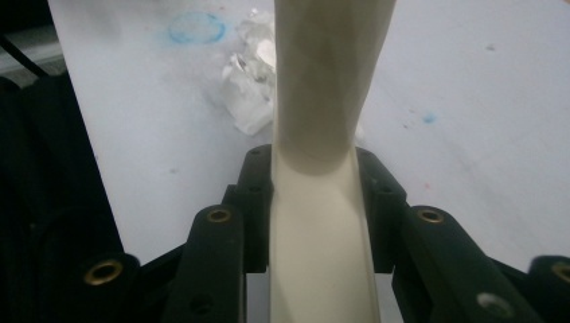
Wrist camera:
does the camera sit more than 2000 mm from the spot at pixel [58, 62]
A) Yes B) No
B) No
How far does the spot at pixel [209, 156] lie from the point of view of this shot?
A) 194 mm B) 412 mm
A) 194 mm
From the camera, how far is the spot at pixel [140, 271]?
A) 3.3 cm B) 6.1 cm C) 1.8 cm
B) 6.1 cm
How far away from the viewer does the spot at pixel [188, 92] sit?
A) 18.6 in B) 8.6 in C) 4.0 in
B) 8.6 in
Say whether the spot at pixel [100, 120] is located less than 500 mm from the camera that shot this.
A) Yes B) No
A) Yes
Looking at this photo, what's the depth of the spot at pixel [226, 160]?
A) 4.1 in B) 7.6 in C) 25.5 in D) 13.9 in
B) 7.6 in
